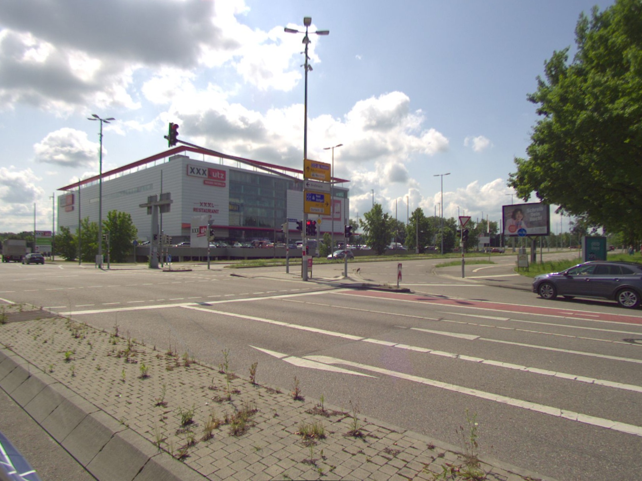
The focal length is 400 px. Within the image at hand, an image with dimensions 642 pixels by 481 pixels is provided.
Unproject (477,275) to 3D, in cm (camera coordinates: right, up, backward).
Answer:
(1055, -227, -2722)

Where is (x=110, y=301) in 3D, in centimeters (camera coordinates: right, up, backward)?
(-604, -170, -1138)

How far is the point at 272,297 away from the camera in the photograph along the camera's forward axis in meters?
13.5

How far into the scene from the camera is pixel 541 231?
34344 mm

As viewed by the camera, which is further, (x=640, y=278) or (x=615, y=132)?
(x=615, y=132)

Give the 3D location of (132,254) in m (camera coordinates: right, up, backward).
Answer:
(-29.47, -2.16, -61.87)

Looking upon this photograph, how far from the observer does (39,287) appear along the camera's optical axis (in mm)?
15584

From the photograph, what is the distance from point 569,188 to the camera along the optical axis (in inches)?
902

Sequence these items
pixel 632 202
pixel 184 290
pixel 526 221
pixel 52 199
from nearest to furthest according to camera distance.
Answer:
pixel 184 290, pixel 632 202, pixel 526 221, pixel 52 199

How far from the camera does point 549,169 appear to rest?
69.3 feet

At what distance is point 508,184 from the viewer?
25.3 meters

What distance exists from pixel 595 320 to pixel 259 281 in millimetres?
14854

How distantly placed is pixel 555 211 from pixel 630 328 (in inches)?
1081

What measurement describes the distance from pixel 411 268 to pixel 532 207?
11.7 m

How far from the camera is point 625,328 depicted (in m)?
8.76

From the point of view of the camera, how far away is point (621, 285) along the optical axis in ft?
43.9

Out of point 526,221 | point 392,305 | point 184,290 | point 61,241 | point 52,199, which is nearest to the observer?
point 392,305

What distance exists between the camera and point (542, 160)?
21013 millimetres

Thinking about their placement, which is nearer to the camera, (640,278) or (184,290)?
(640,278)

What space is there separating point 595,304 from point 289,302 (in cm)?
1049

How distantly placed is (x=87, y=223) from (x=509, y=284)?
6978 cm

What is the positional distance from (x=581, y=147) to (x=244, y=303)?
21.8m

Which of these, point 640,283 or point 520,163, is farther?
point 520,163
